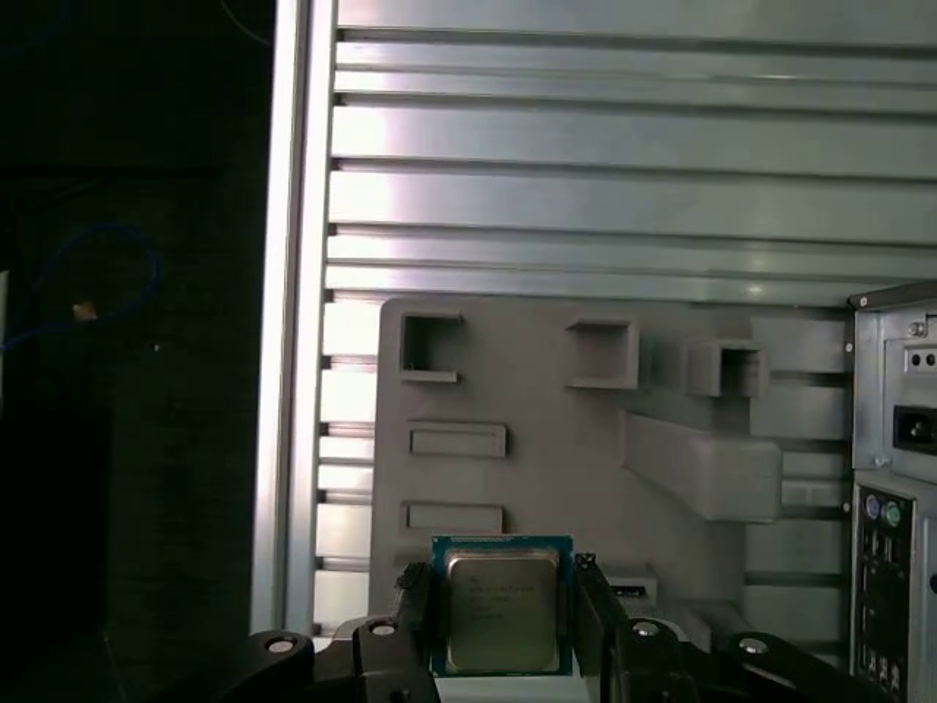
Query: Which would a vertical shutter slit moving right-to-left across the frame expose last, the small square silver-topped cpu located at 502,592 or the grey fixture block located at 723,476?
Result: the small square silver-topped cpu
Query: If someone named the wrong side of the small square silver-topped cpu located at 502,592 for the grey fixture block located at 723,476 from the camera's view, which side would the error say: left or right?
Result: left
